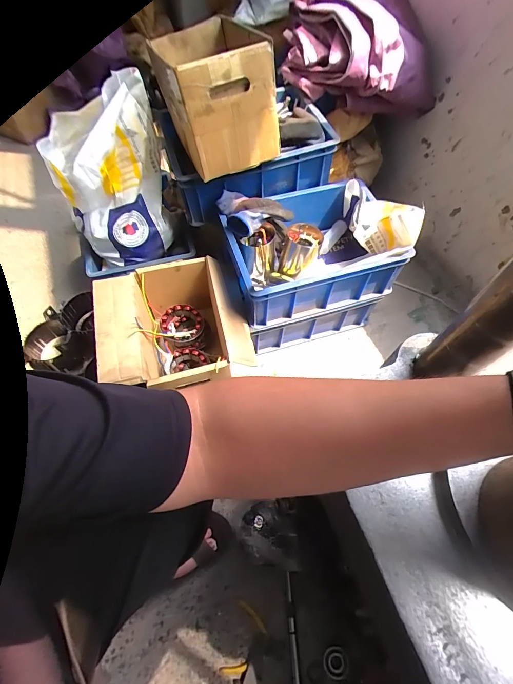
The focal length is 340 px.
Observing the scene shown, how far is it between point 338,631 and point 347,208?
990 millimetres

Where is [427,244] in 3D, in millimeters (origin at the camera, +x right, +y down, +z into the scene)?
(562, -319, 1120)

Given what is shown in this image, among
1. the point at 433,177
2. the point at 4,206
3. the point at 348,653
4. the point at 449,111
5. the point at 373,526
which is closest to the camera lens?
the point at 373,526

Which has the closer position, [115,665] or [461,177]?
[115,665]

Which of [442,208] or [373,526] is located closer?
[373,526]

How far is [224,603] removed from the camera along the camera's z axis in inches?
26.91

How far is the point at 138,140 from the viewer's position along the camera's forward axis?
773 millimetres

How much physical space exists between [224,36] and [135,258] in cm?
56.8

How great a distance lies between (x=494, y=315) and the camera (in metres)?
0.326

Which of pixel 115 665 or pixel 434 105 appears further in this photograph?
pixel 434 105

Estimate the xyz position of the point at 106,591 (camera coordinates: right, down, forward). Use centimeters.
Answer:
(-14.7, 24.5, 33.4)

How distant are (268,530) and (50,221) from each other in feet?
3.944

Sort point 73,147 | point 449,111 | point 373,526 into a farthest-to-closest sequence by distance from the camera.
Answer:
point 449,111
point 73,147
point 373,526

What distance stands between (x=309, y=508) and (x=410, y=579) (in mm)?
333

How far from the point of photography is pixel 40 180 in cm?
128.9

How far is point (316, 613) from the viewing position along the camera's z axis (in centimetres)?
66.5

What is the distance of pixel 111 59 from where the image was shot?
53.11 inches

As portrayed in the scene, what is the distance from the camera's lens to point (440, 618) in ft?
1.084

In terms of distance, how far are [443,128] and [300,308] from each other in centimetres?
69.6

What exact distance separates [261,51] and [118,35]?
3.233ft

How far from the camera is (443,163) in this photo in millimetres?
1024

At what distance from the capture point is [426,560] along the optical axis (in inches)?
13.92

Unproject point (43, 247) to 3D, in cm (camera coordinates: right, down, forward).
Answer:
(-70.5, -31.3, 112.9)
